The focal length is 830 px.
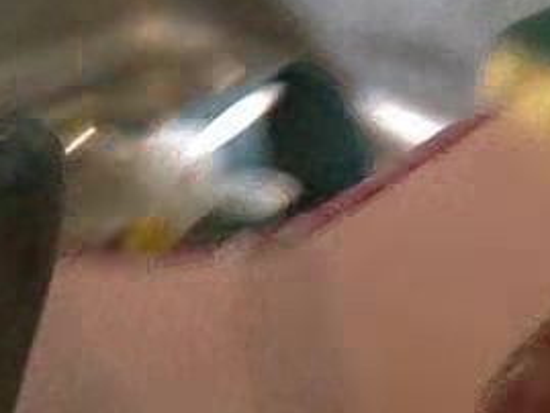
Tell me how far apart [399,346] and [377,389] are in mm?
15

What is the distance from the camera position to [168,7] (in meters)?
0.635

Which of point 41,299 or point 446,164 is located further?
point 446,164

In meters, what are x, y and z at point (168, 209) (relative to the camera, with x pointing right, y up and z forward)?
(-0.053, -0.001, 0.408)

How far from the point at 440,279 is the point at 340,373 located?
0.044m

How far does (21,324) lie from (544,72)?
0.230 meters

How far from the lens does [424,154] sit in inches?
11.00

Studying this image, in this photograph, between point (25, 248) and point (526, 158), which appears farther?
point (526, 158)

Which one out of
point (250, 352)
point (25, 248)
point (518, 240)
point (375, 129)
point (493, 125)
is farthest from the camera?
point (375, 129)

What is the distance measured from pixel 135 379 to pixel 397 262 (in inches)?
3.08

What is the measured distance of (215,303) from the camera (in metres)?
0.218

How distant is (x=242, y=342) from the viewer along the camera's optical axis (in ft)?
0.681

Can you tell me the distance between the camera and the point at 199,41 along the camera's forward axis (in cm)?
63.4

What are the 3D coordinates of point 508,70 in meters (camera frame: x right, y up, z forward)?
(0.083, 0.048, 0.288)

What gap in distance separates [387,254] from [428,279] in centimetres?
1.4

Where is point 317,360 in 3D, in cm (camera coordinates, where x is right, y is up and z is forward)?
(1.0, -3.7, 20.3)

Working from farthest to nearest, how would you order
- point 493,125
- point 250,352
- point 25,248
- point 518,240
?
point 493,125, point 518,240, point 250,352, point 25,248

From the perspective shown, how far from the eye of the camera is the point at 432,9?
1.585ft

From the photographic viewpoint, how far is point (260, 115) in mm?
349

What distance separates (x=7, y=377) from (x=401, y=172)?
7.89 inches

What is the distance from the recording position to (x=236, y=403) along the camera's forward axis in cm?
19.3

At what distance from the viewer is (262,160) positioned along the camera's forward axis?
0.349 m
